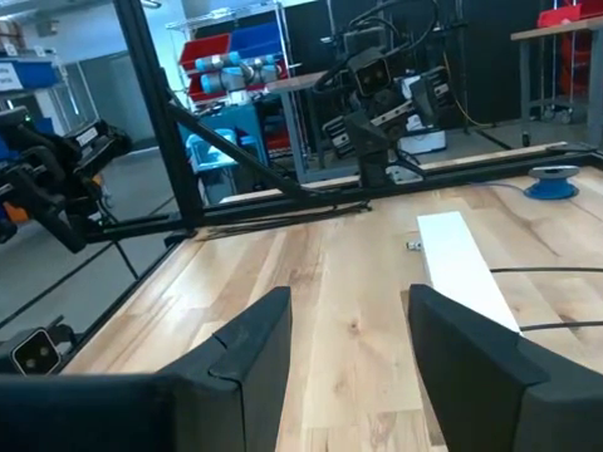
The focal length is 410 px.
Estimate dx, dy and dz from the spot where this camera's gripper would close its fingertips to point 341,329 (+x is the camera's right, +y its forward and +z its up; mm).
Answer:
(25, 287, -82)

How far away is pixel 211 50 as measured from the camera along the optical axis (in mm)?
3174

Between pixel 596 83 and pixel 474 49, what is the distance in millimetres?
1377

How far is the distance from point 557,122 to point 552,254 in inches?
147.51

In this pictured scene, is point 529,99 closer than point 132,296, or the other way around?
point 132,296

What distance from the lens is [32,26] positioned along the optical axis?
3918 mm

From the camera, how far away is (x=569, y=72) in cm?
337.6

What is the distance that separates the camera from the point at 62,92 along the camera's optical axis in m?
3.972

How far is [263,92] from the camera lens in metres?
2.625

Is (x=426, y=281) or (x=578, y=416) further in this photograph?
(x=426, y=281)

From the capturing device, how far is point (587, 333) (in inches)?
12.66

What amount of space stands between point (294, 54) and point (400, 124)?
326.1 cm

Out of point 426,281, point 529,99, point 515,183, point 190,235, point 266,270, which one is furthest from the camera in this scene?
point 529,99

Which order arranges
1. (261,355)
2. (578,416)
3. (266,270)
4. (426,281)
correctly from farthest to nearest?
(266,270)
(426,281)
(261,355)
(578,416)

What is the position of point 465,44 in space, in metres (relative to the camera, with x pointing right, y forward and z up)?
(1.494, 3.649, 1.652)

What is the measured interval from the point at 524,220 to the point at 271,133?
2.504 metres

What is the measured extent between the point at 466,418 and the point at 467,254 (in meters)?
0.336

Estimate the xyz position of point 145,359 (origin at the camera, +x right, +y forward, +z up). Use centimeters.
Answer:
(-15.9, 41.6, -13.6)

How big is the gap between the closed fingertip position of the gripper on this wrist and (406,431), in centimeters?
21.4

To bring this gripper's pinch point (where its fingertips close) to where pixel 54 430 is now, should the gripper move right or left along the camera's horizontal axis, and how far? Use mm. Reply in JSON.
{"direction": "left", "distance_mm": 36}

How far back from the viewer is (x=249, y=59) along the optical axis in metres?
2.958

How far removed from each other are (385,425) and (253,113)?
95.27 inches

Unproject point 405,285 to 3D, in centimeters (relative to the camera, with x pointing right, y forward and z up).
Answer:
(11.4, 44.4, -6.5)

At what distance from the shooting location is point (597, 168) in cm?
64.8

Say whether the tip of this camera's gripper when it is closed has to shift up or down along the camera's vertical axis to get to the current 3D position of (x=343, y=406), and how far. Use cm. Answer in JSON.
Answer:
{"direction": "down", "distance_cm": 11.8}

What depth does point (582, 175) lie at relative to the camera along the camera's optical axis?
0.637 meters

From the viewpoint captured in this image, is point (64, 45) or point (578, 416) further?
point (64, 45)
